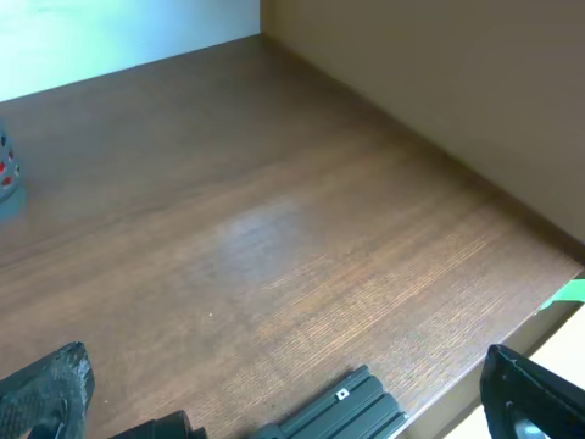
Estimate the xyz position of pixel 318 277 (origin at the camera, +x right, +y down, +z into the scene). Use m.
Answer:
(0.031, 0.069, 0.470)

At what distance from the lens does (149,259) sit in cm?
48.1

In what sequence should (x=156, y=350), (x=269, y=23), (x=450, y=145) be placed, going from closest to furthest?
(x=156, y=350) < (x=450, y=145) < (x=269, y=23)

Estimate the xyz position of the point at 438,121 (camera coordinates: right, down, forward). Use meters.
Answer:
(0.234, -0.158, 0.636)

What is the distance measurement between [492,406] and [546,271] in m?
0.479

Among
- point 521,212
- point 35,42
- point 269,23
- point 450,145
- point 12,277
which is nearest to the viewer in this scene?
point 12,277

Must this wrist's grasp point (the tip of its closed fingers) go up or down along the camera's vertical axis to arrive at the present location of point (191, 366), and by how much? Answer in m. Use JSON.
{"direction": "down", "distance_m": 0.112}

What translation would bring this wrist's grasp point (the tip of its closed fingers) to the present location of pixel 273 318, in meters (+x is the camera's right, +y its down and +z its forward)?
(-0.019, 0.074, 0.337)

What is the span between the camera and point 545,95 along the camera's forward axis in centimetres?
49.1

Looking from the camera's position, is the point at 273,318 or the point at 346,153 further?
the point at 346,153

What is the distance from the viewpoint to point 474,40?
53.6cm

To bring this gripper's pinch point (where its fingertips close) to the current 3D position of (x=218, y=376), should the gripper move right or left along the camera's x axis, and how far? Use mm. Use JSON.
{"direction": "left", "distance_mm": 71}

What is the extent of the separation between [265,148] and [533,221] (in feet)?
1.325

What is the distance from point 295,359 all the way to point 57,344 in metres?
0.246

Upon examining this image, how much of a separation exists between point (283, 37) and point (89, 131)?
477 mm

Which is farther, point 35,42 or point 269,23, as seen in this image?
point 269,23

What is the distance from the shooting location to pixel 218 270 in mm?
473

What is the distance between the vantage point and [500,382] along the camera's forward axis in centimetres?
8.7

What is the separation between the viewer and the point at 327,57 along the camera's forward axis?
31.41 inches

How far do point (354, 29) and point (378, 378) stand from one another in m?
0.592

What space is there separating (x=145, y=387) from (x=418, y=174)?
0.462 metres

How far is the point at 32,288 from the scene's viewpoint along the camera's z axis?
1.466 ft

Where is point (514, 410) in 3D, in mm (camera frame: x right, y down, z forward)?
(46, 40, 82)

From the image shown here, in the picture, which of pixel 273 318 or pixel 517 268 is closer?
pixel 273 318

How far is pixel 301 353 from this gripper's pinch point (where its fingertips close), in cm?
32.9

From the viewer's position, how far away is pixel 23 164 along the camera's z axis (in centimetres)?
59.2

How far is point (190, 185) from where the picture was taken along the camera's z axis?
1.876 ft
